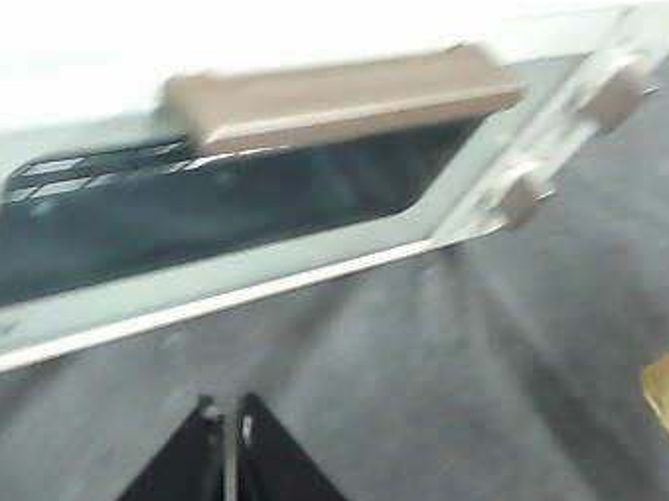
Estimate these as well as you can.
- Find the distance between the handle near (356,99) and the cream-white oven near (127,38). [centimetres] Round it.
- approx. 8 centimeters
